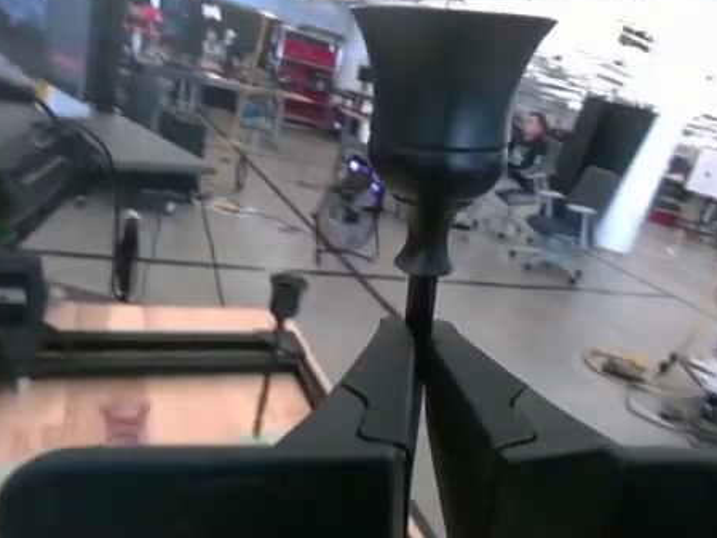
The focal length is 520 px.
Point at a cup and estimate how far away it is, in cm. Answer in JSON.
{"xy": [451, 59], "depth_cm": 8.2}
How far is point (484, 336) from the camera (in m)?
3.08
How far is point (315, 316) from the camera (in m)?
2.76
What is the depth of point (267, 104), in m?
5.01
